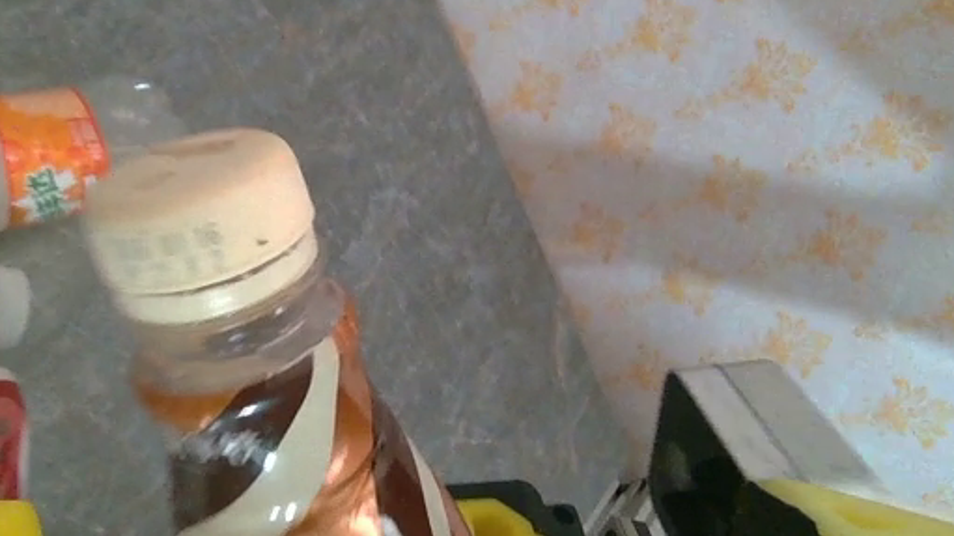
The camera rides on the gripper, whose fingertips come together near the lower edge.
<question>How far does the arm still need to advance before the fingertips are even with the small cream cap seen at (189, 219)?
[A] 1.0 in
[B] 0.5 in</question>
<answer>[A] 1.0 in</answer>
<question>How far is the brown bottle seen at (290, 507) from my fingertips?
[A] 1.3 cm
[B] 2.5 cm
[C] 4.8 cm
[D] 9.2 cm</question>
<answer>[B] 2.5 cm</answer>
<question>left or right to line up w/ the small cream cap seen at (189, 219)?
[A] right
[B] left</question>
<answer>[B] left</answer>
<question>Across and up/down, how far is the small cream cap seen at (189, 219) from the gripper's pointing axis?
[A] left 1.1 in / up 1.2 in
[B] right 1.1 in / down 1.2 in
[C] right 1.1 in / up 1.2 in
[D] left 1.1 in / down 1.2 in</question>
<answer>[A] left 1.1 in / up 1.2 in</answer>
